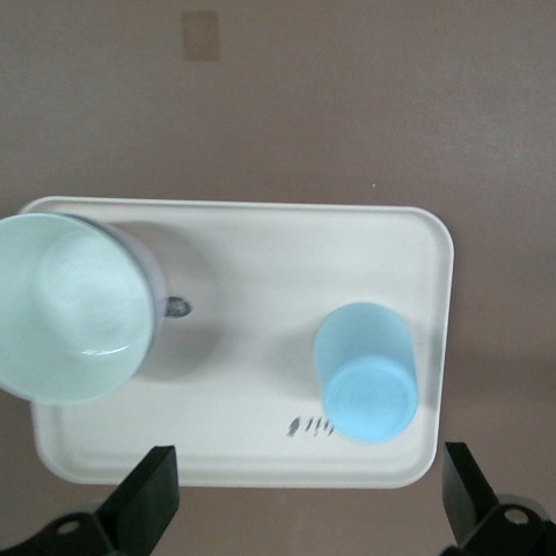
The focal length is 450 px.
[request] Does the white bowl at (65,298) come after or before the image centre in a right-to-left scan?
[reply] after
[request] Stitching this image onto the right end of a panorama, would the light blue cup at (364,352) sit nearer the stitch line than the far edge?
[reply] no
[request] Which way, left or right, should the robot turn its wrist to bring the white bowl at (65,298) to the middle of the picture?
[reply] left
